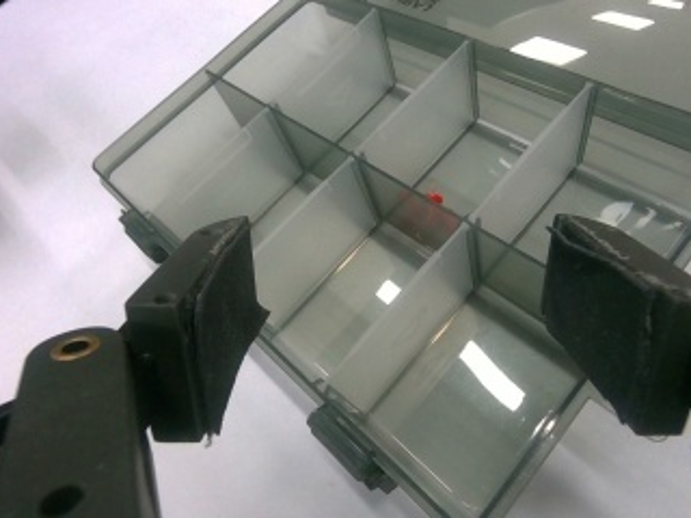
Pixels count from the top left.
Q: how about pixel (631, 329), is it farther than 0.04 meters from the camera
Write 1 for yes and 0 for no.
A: 1
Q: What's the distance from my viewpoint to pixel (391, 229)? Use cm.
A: Looks like 18.9 centimeters.
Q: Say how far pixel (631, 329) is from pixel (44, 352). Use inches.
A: Best guess: 3.4 inches.
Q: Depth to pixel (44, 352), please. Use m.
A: Estimated at 0.068 meters.
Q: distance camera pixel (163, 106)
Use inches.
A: Maybe 8.1 inches.
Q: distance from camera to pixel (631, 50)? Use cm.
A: Somewhere near 20.0 centimeters.
